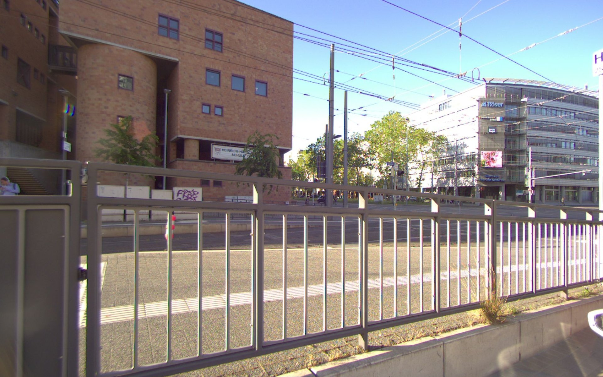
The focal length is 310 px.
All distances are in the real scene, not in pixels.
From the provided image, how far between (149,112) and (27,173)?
1093 centimetres

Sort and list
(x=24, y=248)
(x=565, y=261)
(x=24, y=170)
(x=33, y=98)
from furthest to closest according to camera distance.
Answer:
(x=33, y=98)
(x=24, y=170)
(x=24, y=248)
(x=565, y=261)

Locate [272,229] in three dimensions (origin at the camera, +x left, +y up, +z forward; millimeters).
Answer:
(1198, -1418, 11826)

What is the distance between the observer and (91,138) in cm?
2483

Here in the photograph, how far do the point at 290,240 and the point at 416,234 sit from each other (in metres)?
4.85

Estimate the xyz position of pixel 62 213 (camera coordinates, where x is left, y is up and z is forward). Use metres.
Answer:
(8.84, -0.80, 11.34)

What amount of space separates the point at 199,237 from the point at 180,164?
20801 millimetres

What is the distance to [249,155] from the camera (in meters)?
26.2

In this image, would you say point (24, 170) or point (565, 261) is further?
point (24, 170)

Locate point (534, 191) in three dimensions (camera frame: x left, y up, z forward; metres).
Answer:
(-51.07, -0.05, 68.43)

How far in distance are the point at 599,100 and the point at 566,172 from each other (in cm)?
8535

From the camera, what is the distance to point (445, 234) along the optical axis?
10.7m

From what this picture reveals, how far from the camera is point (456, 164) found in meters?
71.3

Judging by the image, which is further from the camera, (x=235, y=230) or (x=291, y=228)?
(x=291, y=228)

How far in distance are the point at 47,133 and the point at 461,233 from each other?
134 ft

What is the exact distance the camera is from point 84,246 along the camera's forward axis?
7.69 m

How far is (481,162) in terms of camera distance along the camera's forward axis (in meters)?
65.1

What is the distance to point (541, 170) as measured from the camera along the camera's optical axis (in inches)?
2645

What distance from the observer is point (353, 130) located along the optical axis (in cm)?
6276

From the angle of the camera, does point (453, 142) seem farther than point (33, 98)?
Yes

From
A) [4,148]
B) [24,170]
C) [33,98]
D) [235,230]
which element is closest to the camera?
[235,230]

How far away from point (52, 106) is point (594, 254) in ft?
145

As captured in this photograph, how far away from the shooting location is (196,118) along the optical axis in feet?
94.7
